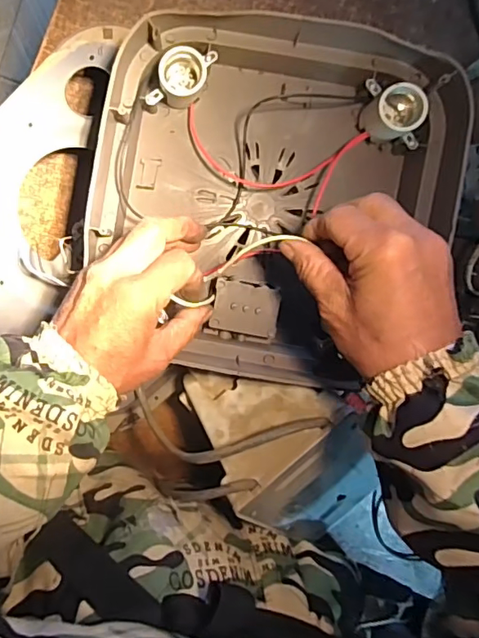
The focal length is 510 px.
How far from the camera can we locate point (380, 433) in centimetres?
30.4

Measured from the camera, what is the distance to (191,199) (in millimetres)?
421

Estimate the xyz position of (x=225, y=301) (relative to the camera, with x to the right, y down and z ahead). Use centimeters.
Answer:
(-1.4, -1.5, 41.1)

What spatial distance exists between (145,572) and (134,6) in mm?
487

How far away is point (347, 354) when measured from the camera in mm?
319

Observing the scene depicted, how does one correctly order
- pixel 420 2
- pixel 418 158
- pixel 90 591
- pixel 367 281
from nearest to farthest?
pixel 367 281 → pixel 90 591 → pixel 418 158 → pixel 420 2

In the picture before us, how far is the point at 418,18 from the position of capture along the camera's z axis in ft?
1.63

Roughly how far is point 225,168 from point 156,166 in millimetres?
57

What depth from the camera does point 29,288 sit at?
43.4 cm

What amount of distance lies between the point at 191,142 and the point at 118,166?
0.07 m

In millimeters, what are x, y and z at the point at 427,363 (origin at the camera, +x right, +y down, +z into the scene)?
(96, 22, 293)

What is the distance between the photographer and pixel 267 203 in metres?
0.43

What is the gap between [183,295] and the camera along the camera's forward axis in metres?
0.35

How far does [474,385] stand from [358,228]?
10.1cm

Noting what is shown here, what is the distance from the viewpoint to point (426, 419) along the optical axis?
28.4 centimetres

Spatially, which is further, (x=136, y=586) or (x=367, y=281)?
(x=136, y=586)

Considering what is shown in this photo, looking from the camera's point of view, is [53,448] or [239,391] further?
[239,391]

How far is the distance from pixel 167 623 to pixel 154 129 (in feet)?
1.20

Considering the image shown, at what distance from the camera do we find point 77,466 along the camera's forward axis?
0.998ft

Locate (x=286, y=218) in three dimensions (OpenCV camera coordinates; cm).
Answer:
(3.6, -8.5, 43.4)

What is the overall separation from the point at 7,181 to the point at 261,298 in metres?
0.24

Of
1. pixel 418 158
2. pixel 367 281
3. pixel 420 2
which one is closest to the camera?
pixel 367 281

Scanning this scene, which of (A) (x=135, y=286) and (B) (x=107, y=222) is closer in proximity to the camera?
(A) (x=135, y=286)
